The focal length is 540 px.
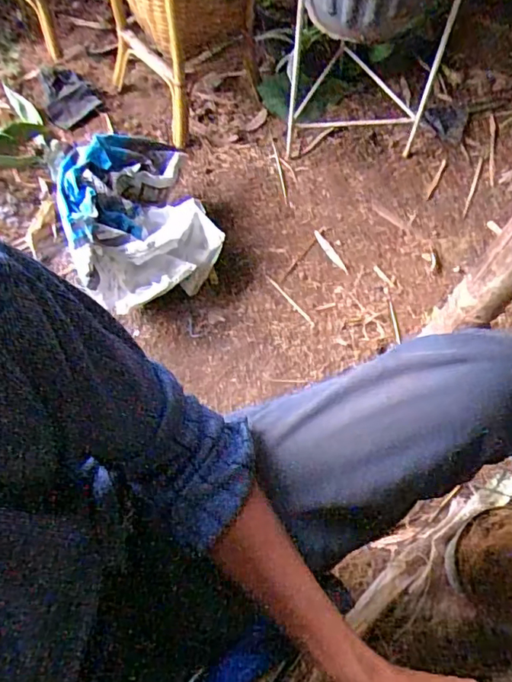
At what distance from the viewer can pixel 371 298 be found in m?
0.980

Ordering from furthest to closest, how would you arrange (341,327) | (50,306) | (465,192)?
1. (465,192)
2. (341,327)
3. (50,306)

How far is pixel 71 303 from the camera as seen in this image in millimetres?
405

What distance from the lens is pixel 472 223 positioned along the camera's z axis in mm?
1056

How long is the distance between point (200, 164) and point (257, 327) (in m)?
0.409

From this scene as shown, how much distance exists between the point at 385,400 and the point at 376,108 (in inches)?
35.80

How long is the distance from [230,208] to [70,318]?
2.359 feet

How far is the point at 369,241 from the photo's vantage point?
1028 millimetres

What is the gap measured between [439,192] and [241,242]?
41.2 cm

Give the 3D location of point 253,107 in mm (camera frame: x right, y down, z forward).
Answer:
(-6, -527, 1217)

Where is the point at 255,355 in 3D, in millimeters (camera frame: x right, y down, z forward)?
(-1, 25, 940)

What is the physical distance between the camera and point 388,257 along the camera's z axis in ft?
3.354

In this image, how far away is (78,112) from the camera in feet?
3.903

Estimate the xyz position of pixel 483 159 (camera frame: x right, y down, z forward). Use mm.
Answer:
(457, -365, 1082)

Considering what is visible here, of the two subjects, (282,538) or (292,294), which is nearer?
(282,538)

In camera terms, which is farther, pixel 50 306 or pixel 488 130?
pixel 488 130

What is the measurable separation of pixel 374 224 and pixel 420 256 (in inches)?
4.30

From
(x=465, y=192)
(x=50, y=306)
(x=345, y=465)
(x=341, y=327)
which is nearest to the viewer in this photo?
(x=50, y=306)

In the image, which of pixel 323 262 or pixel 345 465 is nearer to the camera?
pixel 345 465

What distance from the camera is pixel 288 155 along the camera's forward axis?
44.75 inches

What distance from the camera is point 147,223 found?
0.921m

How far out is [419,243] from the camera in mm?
1030

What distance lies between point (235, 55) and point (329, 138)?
0.904ft
